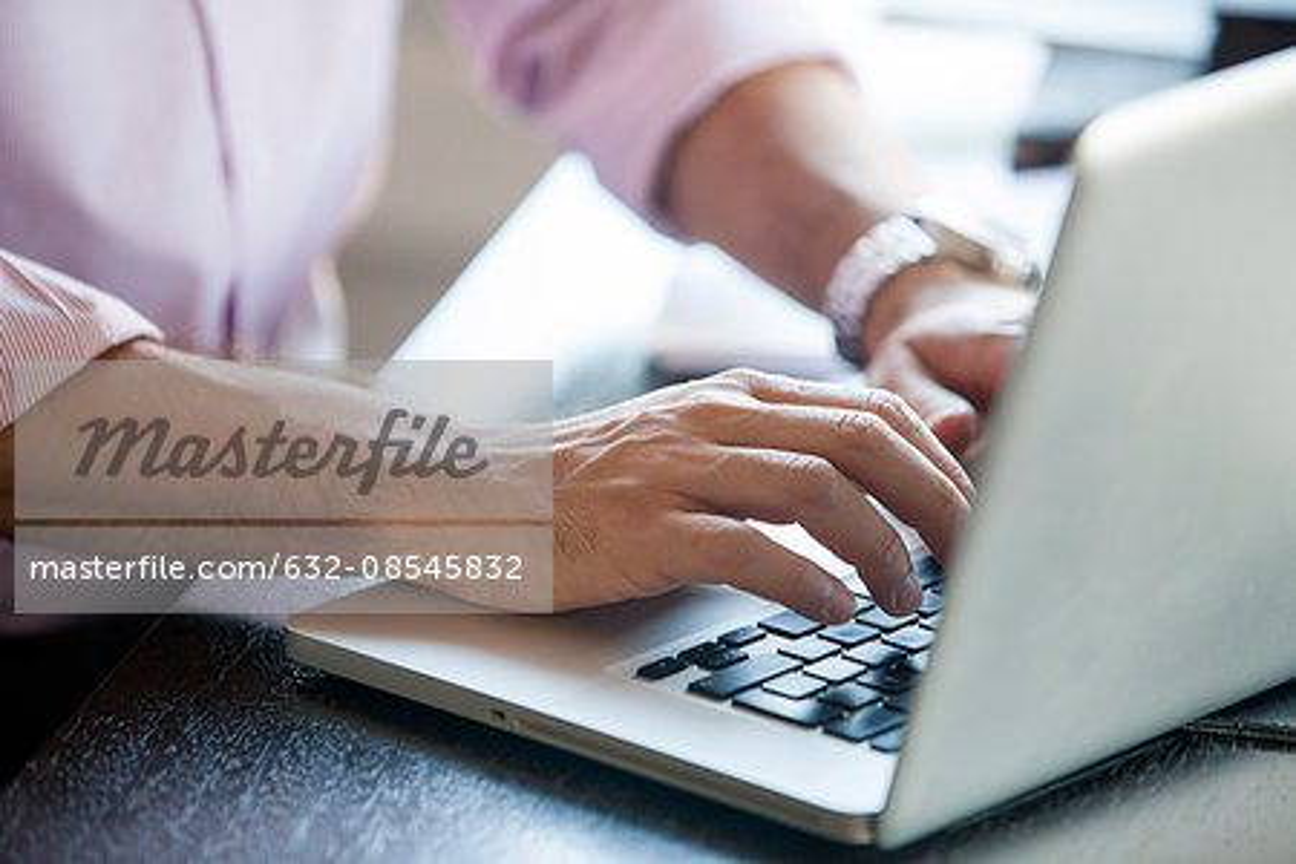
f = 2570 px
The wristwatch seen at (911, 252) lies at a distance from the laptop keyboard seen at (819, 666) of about thirty-four centimetres.
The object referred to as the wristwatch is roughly eight centimetres long.
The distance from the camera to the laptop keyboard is seventy-nine centimetres.
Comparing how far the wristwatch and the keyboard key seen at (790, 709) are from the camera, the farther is the wristwatch.
